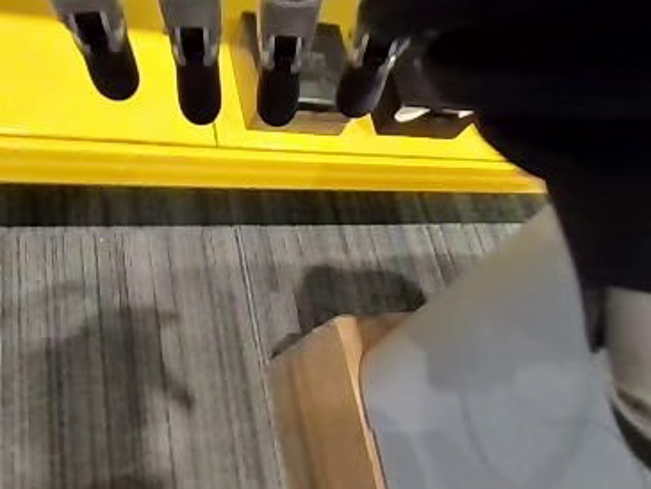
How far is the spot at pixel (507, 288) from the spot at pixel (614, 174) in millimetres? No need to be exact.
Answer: Looks like 286 millimeters.
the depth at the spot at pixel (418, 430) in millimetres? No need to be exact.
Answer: 419 millimeters or so.
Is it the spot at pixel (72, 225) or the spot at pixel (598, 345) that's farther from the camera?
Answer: The spot at pixel (72, 225) is further.
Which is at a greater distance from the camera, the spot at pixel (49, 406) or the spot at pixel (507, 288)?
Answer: It would be the spot at pixel (49, 406).
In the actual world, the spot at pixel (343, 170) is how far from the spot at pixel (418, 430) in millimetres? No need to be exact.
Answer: Best guess: 259 millimeters.
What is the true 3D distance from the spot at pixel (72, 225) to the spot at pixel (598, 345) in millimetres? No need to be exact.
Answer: It comes to 604 millimeters.
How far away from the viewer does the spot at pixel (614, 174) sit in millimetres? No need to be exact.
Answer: It's roughly 65 millimeters from the lens.
